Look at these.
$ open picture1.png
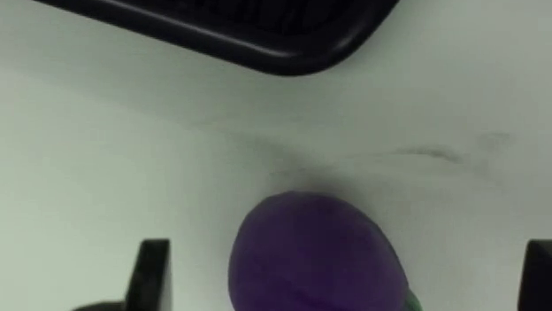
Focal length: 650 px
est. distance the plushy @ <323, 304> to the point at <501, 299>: 9.7 cm
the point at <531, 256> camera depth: 15.9 cm
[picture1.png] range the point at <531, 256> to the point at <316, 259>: 7.5 cm
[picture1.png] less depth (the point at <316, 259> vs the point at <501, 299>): the point at <316, 259>
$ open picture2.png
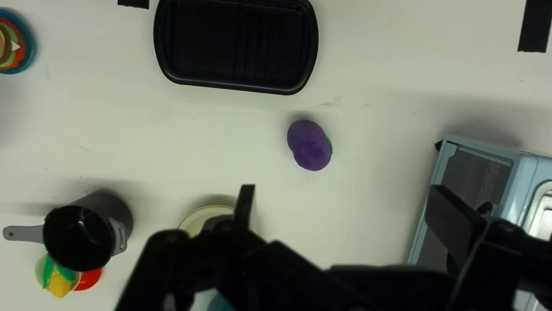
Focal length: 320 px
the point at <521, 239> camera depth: 10.9 cm
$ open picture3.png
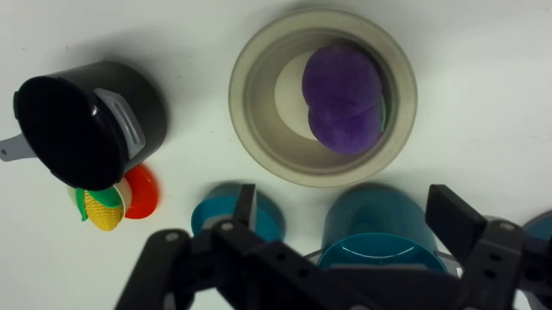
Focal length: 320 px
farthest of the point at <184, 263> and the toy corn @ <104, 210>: the toy corn @ <104, 210>
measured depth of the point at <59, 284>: 58.3 cm
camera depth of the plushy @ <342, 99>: 22.1 cm
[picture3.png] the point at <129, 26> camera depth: 31.2 cm
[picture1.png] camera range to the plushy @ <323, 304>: 21.1 cm
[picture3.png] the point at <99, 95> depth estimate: 26.2 cm
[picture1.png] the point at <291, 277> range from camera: 21.6 cm
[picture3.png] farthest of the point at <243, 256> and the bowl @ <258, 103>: the bowl @ <258, 103>
